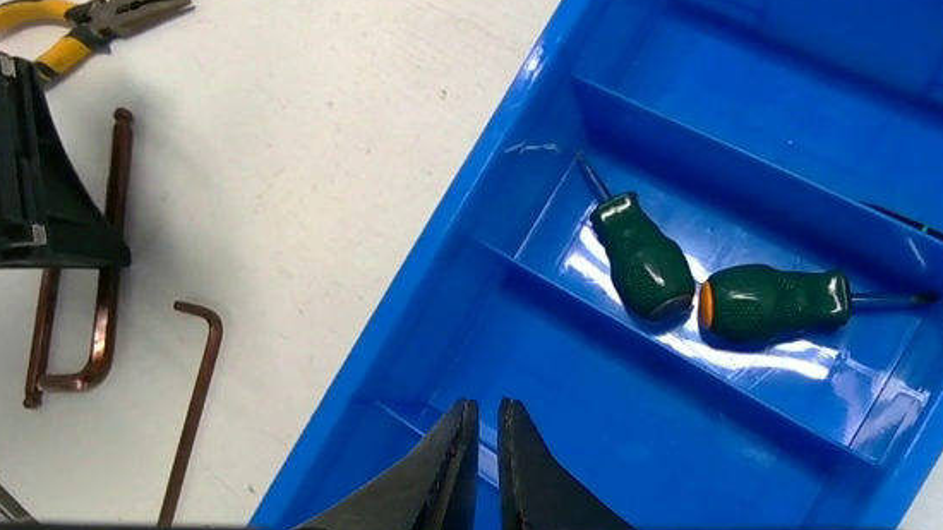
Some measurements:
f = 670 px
Prompt: Which is more near to the fingers, the pliers located at (102,21) or the blue tray located at (762,74)?
Response: the blue tray

Prompt: Tell me whether the jaws would still fall short of the thin dark hex key located at (201,313) once pushed 90 millimeters along their axis. (Y/N)
Response: Y

Prompt: How far do I need to slide sideways to line up with the thin dark hex key located at (201,313)? A rough figure will do.
Response: 177 millimeters to the left

